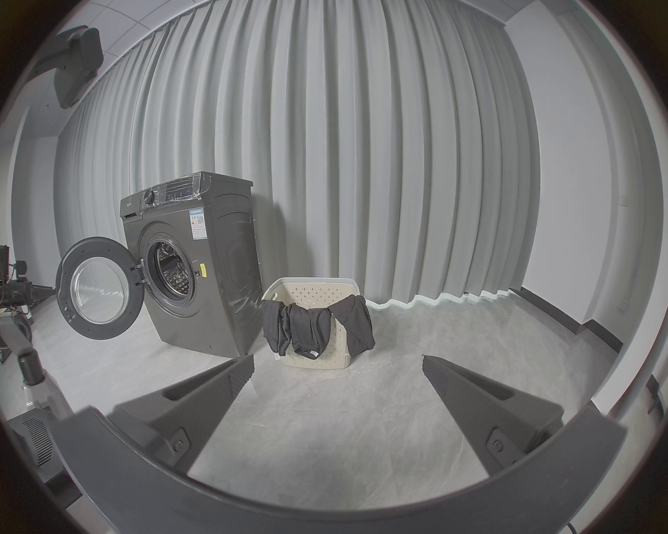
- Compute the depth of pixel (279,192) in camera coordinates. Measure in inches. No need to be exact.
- 41 in.
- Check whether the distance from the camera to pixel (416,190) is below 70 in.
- Yes.
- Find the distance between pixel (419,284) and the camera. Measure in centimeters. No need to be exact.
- 128 cm.
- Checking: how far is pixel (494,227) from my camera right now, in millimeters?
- 1052 mm.
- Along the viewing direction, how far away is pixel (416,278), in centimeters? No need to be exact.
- 121 cm.
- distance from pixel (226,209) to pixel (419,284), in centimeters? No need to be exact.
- 130 cm.
